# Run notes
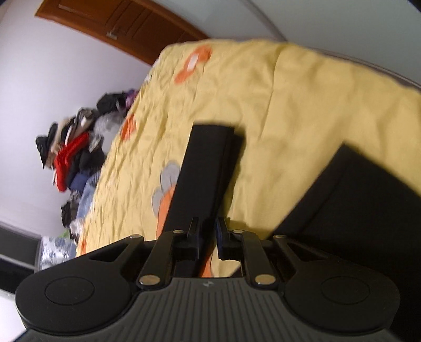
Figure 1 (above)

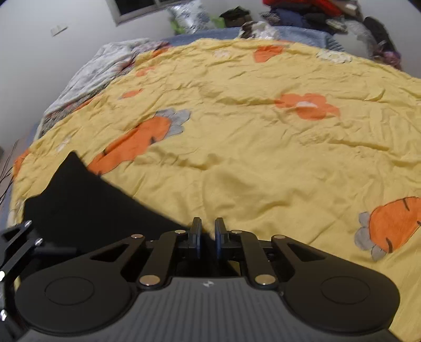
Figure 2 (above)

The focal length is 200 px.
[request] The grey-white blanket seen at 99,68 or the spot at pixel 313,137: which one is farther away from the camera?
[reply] The grey-white blanket seen at 99,68.
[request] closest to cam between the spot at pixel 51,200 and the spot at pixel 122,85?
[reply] The spot at pixel 51,200.
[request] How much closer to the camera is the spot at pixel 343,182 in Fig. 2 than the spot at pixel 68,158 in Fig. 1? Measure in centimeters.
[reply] 138.8 centimetres.
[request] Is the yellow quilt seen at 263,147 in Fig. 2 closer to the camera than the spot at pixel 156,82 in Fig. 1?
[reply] Yes.
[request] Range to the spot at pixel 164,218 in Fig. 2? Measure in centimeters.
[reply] 16.6 centimetres.
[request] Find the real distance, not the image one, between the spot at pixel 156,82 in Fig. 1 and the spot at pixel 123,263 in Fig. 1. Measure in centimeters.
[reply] 39.2 centimetres.
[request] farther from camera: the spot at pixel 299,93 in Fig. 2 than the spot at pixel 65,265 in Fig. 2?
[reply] Yes.
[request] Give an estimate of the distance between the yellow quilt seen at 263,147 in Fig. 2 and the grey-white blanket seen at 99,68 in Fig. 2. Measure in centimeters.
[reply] 109.1 centimetres.
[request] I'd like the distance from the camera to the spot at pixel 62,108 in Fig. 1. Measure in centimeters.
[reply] 178.1 centimetres.
